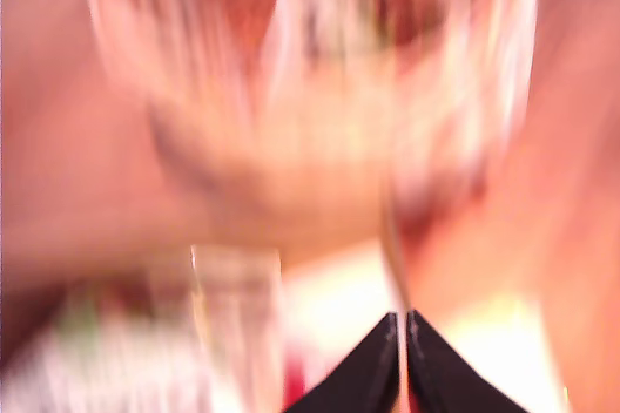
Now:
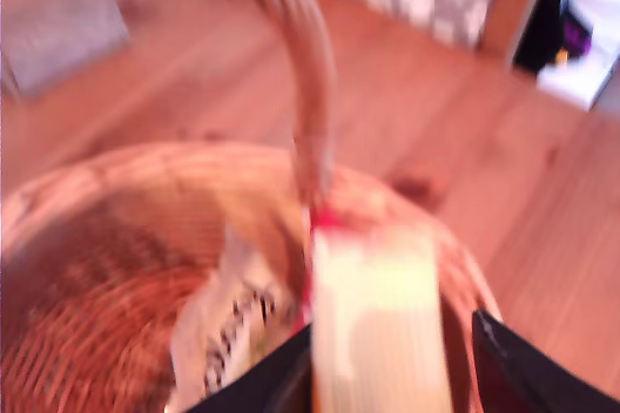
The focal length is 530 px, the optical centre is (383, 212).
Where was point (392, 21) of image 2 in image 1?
out of view
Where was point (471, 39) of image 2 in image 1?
out of view
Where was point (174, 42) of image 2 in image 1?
out of view
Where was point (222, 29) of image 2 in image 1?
out of view
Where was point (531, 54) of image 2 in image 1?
out of view
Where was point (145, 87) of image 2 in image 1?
out of view
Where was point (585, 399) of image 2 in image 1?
on the gripper
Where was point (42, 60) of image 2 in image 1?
out of view
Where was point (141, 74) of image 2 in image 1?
out of view
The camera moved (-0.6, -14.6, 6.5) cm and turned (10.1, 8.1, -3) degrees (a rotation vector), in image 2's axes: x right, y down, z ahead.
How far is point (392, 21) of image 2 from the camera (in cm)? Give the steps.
In image 1: out of view, so can't triangulate
Depth ≈ 45.2 cm
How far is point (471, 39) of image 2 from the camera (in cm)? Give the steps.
In image 1: out of view, so can't triangulate
Depth ≈ 44.5 cm
